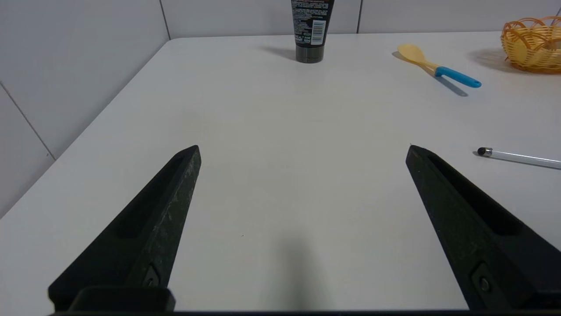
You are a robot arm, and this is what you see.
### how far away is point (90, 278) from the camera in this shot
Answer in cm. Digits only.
6

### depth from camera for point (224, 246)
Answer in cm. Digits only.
21

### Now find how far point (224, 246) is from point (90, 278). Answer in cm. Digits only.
16

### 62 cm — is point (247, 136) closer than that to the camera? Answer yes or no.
yes

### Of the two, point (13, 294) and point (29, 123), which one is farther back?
point (29, 123)

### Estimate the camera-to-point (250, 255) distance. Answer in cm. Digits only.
21

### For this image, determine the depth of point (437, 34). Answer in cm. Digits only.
59

